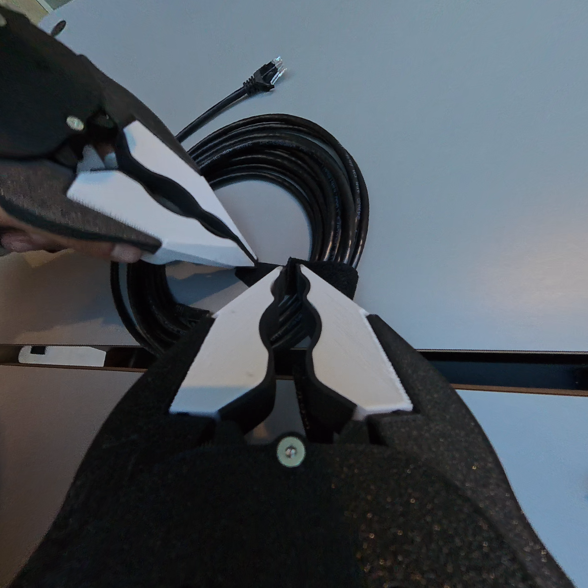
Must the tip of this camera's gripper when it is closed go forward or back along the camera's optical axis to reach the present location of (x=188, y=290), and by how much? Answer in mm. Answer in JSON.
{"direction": "forward", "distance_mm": 49}

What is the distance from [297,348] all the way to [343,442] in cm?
10.6

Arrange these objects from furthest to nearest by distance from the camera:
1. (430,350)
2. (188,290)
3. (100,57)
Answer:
(100,57) > (188,290) > (430,350)

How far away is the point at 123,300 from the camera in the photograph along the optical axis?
21.8cm

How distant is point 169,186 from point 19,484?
0.273 m

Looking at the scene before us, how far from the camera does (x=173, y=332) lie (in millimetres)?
178

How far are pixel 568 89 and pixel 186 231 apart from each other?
24.4 cm

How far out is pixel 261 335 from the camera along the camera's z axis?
3.43 inches

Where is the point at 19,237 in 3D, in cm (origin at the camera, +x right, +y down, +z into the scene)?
(-14.6, -3.0, 13.1)

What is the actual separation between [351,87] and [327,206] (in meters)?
0.118

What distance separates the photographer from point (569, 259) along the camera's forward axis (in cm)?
12.9

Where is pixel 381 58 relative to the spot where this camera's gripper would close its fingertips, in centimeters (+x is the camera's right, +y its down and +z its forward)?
(7.1, -17.4, 4.6)

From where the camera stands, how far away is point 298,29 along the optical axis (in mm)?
237

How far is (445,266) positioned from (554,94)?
0.417 ft

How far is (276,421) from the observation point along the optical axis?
0.154 meters

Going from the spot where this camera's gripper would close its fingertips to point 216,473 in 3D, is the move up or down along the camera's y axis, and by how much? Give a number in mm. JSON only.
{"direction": "down", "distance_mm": 50}

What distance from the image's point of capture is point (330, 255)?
0.157 metres

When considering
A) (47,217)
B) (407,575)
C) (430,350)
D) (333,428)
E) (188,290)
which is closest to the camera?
(407,575)

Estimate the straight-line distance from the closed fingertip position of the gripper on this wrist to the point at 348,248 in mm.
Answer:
37

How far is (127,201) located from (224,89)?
0.674ft

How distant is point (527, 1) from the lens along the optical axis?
0.562 ft

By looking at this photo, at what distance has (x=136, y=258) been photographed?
5.88 inches

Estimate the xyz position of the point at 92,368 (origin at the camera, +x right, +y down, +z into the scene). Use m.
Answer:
(-0.172, 0.064, 0.211)

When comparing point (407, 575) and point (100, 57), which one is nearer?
point (407, 575)

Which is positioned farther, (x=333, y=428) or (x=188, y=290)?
(x=188, y=290)

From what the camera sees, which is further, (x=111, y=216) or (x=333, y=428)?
(x=111, y=216)

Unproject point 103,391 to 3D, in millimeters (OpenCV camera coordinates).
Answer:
(-155, 80, 201)
